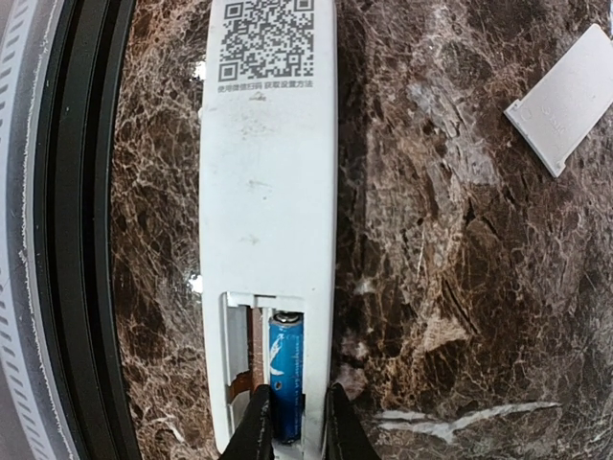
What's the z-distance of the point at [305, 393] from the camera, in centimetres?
8.3
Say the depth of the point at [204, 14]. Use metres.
0.102
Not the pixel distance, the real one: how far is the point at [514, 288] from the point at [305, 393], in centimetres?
7.2
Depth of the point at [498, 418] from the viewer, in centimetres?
9.0
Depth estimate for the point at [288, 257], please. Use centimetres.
7.9
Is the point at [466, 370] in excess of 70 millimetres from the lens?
Yes
